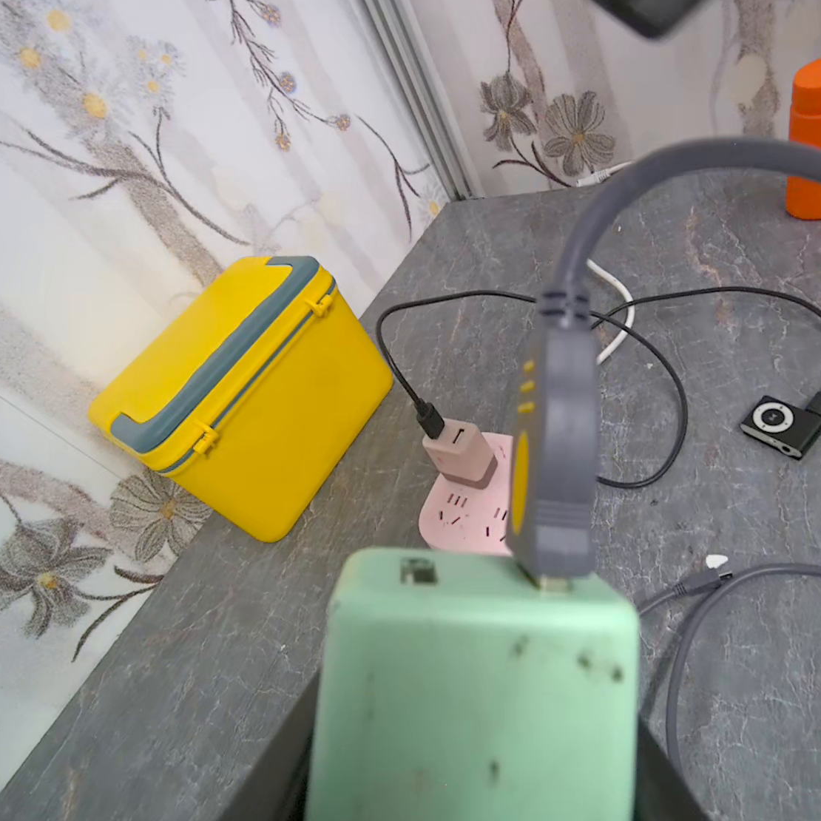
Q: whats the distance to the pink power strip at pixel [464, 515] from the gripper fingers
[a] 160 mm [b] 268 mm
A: [b]
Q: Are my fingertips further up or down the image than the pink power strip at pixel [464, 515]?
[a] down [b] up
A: [a]
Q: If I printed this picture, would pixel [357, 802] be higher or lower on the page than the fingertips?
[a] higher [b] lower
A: [b]
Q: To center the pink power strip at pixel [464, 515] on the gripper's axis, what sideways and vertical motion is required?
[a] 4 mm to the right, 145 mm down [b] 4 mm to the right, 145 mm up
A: [a]
